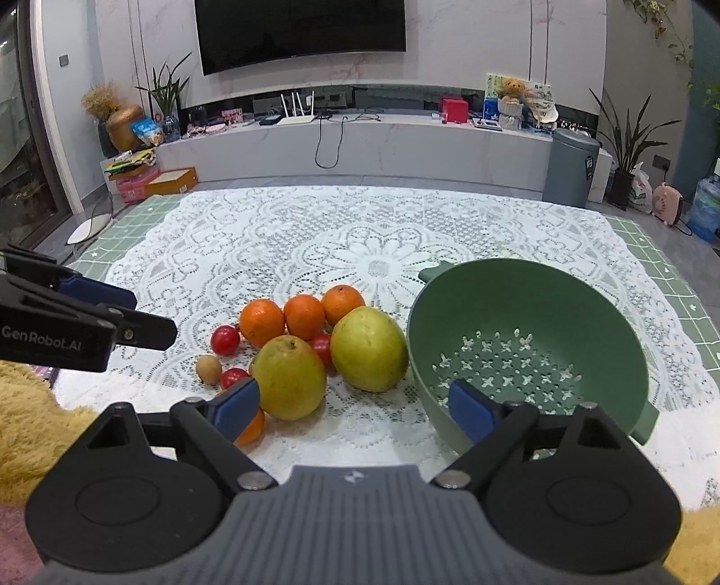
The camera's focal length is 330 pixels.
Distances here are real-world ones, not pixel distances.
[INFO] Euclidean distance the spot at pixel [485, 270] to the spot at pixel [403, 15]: 1.75 m
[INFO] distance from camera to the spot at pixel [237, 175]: 1.88 m
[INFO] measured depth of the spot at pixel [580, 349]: 0.27 m
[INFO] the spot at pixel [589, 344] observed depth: 0.26 m
